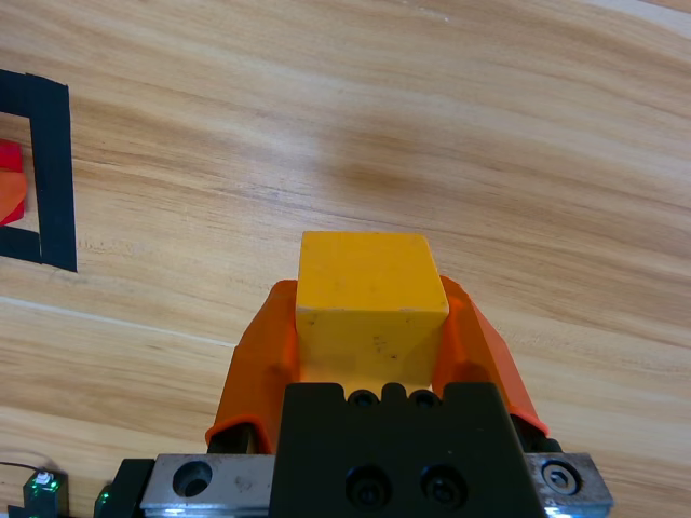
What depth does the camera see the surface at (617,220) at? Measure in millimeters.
222 millimeters

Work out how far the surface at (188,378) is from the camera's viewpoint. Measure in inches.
10.8 inches

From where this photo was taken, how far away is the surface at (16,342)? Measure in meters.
0.267 meters

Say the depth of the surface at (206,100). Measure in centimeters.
20.2 centimeters

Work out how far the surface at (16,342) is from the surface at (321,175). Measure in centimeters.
22.5 centimeters

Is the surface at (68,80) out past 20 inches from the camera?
nope

